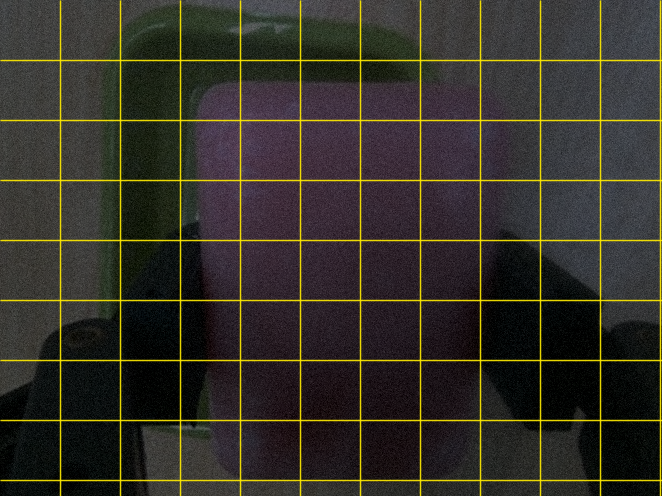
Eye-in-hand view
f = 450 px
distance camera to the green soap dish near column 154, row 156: 13.8 cm
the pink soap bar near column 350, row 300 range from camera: 7.3 cm
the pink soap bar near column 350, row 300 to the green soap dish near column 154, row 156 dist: 9.5 cm
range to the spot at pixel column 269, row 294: 7.3 cm
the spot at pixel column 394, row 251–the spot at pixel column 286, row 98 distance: 2.9 cm
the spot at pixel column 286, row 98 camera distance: 6.7 cm
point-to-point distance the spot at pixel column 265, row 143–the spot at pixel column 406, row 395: 4.9 cm
